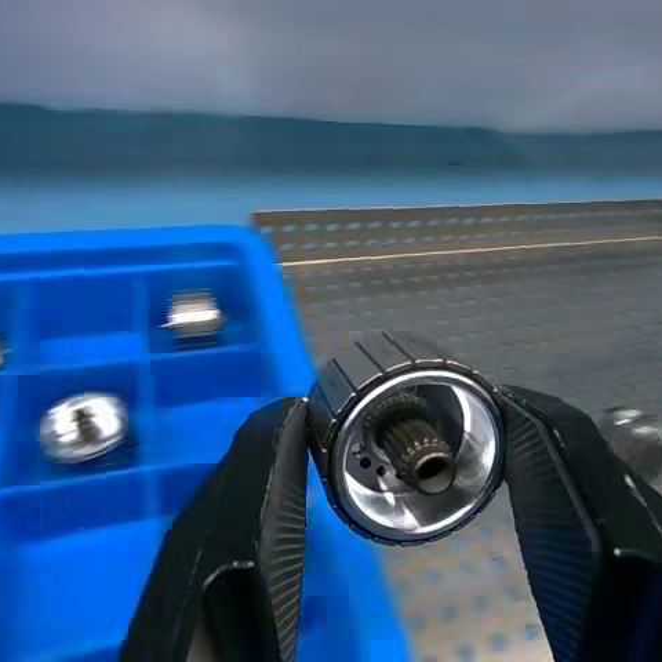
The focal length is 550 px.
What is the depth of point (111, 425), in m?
0.234
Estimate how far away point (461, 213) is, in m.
0.398
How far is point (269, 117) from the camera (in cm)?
53.1
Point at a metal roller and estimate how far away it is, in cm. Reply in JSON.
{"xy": [406, 421], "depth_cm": 9.8}
